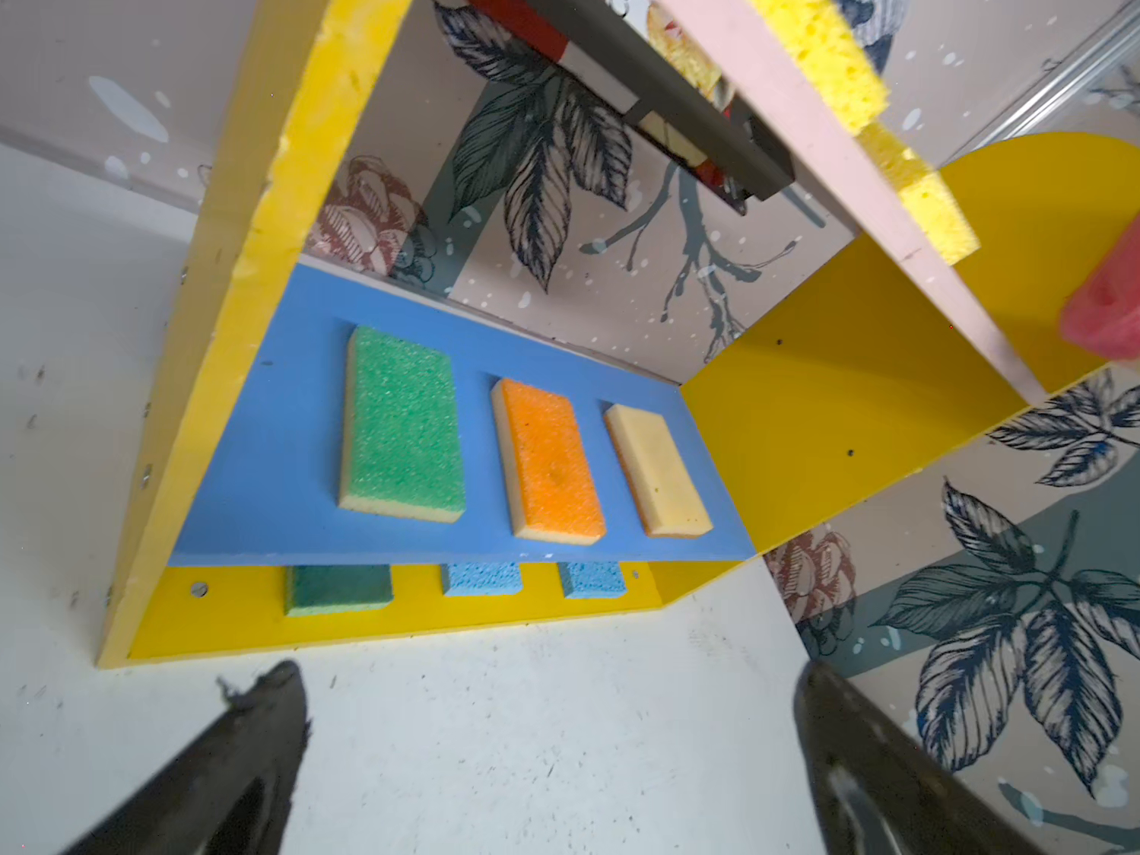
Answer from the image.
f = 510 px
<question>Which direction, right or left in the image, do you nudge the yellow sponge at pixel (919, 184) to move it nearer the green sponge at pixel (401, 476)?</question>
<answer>Left.</answer>
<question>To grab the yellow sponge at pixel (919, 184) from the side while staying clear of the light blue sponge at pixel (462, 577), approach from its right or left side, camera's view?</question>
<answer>Right.</answer>
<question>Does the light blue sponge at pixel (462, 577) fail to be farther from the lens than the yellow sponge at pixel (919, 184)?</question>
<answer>No.</answer>
